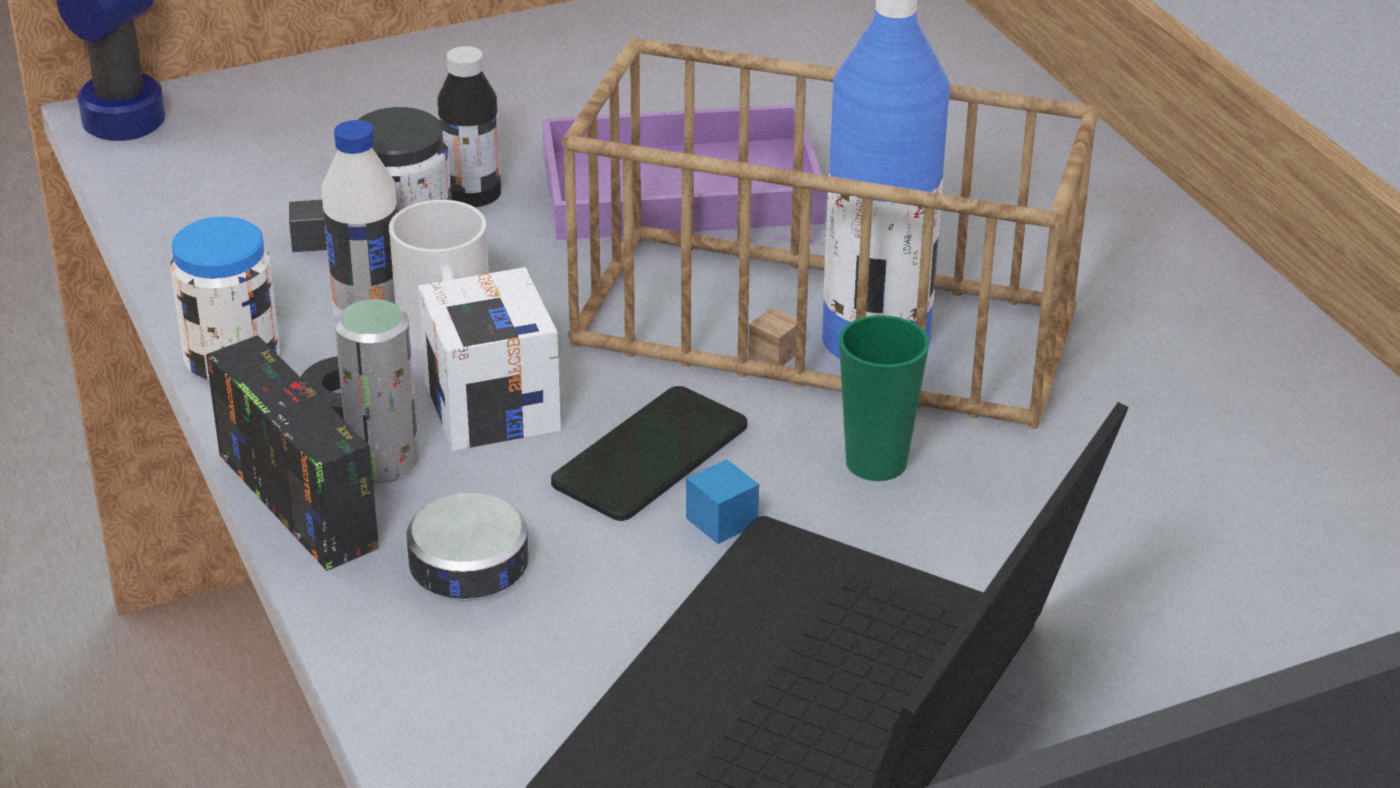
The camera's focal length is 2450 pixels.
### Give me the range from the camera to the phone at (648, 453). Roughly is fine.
1.8 m

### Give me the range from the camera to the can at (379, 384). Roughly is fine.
1.8 m

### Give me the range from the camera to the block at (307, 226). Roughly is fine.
2.1 m

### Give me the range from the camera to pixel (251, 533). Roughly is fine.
1.8 m

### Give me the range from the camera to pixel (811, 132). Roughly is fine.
2.2 m

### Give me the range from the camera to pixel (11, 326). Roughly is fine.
3.1 m

